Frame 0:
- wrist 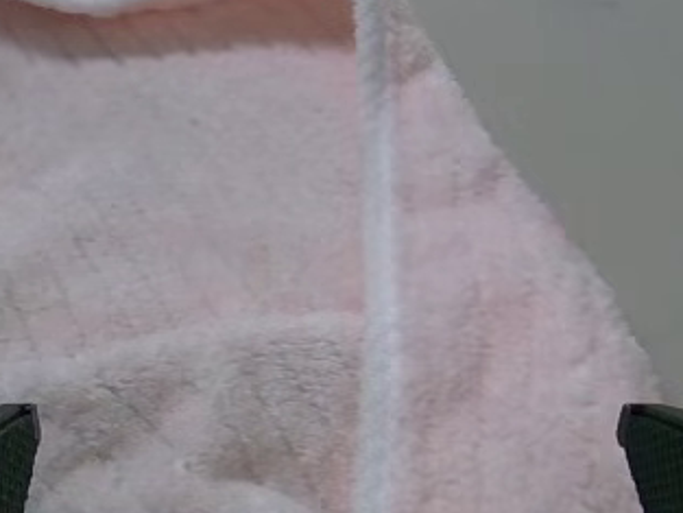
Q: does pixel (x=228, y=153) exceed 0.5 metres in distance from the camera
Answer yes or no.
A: No.
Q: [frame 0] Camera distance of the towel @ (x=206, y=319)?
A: About 0.184 metres.
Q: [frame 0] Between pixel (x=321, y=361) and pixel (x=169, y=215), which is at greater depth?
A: Pixel (x=169, y=215).
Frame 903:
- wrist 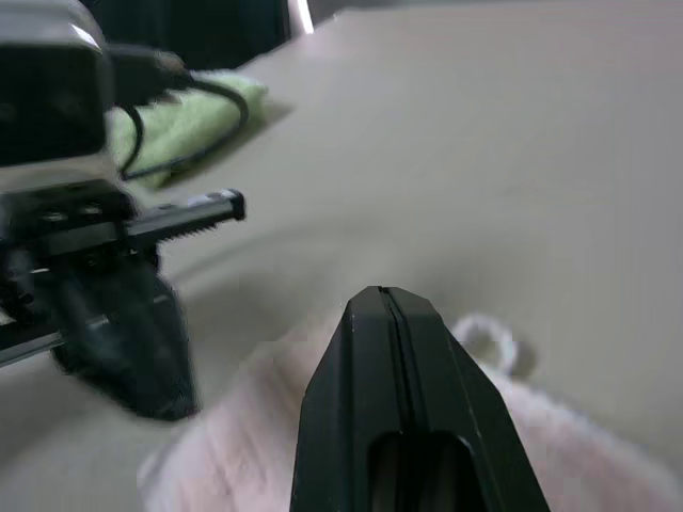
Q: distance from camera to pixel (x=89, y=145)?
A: About 0.131 metres.
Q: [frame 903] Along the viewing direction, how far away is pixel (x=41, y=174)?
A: About 0.130 metres.
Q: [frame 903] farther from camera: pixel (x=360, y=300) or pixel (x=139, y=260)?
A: Pixel (x=139, y=260).
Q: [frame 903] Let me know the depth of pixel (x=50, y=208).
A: About 0.140 metres.
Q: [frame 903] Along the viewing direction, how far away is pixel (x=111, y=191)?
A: About 0.154 metres.
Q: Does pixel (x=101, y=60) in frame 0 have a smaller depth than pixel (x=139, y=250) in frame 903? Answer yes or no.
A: No.
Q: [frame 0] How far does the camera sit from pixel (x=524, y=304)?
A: About 0.189 metres.
